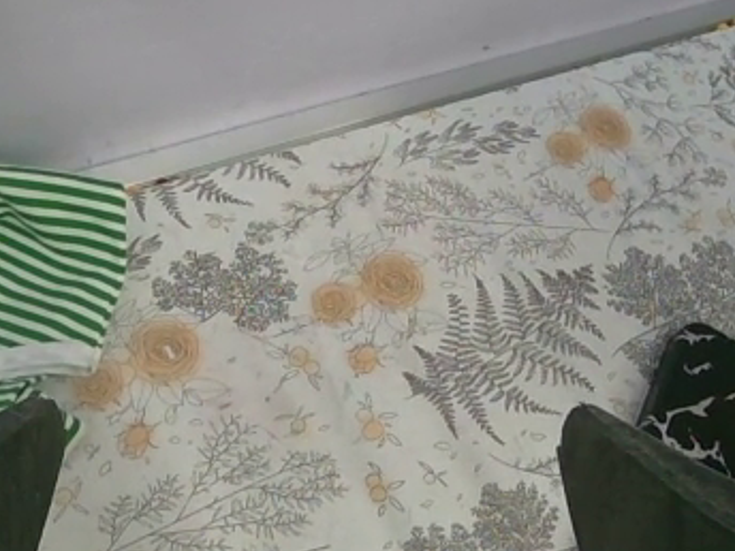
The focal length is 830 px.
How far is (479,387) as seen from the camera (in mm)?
501

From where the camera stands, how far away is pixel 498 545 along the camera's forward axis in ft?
1.502

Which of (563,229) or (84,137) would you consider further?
(563,229)

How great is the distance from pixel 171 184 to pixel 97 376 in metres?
0.136

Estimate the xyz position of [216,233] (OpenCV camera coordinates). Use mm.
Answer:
(-94, -26, 515)

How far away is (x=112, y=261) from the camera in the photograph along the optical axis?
1.551 ft

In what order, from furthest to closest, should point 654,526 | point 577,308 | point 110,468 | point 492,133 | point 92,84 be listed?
point 492,133, point 577,308, point 92,84, point 110,468, point 654,526

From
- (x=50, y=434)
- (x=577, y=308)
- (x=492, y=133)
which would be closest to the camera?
(x=50, y=434)

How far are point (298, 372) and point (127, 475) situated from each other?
11.2 cm

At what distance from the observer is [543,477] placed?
0.482 m

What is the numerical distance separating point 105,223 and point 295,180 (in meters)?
0.131

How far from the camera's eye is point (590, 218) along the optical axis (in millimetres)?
579

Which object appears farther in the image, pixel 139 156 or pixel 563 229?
pixel 563 229

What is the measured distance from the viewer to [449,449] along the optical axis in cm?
47.9

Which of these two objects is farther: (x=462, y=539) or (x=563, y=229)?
(x=563, y=229)

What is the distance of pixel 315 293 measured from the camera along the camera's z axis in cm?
50.9

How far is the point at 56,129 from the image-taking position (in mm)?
486

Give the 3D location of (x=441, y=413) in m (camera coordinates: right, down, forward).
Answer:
(0.043, 0.081, 0.488)

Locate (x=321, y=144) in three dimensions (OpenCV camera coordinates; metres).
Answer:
(-0.032, -0.088, 0.564)

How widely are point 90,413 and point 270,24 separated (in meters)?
0.247

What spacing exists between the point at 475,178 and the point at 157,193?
21.3 cm

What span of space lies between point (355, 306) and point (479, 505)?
138mm

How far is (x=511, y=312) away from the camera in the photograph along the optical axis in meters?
0.530
